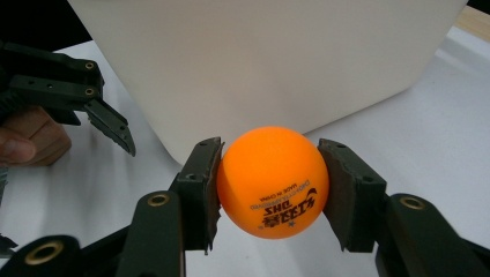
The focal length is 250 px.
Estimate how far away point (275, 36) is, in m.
0.13
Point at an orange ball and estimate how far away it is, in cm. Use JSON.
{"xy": [272, 179], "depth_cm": 6.5}
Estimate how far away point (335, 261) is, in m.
0.16
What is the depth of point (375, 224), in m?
0.07
